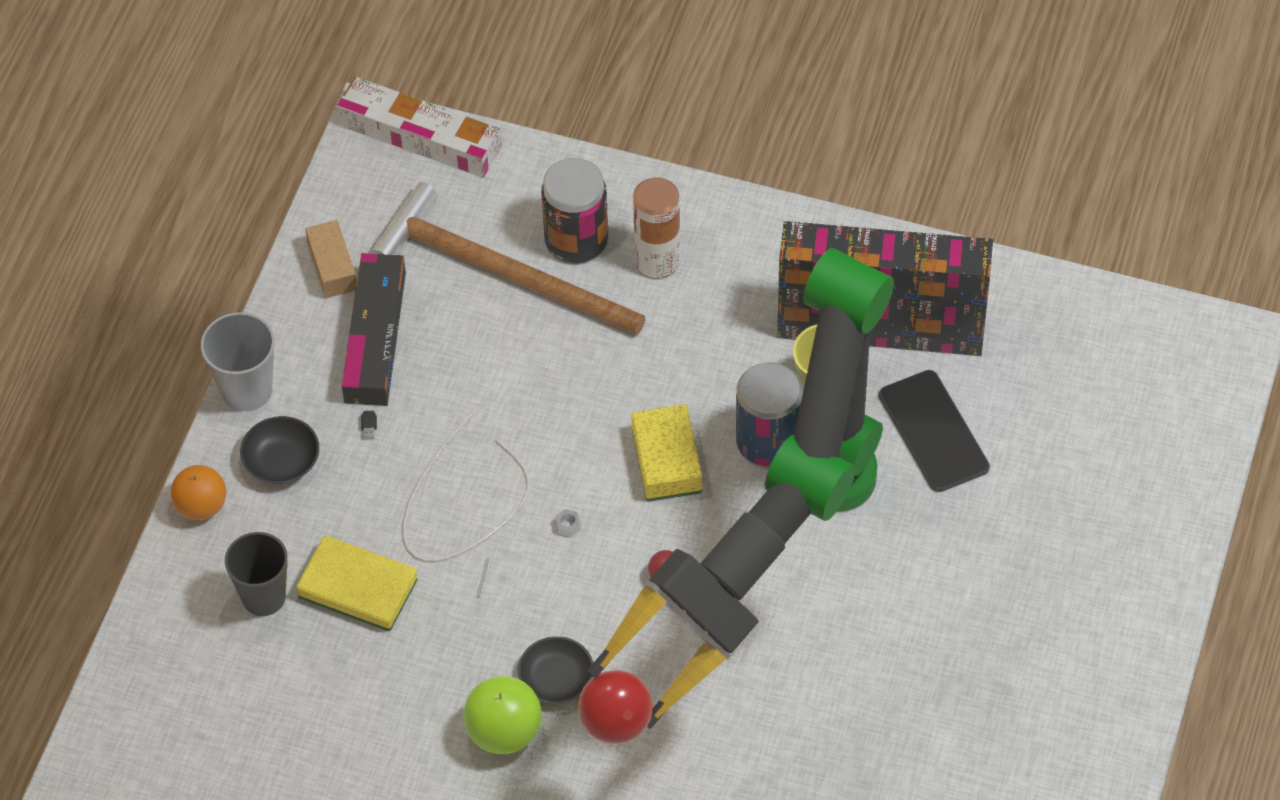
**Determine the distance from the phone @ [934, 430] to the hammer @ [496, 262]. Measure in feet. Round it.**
2 ft

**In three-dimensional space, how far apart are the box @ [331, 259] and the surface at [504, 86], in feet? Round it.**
4 ft

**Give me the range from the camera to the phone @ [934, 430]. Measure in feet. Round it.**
14 ft

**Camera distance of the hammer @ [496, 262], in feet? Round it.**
14 ft

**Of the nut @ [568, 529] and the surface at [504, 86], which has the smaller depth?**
The nut @ [568, 529]

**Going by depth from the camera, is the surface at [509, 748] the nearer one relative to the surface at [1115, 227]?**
Yep

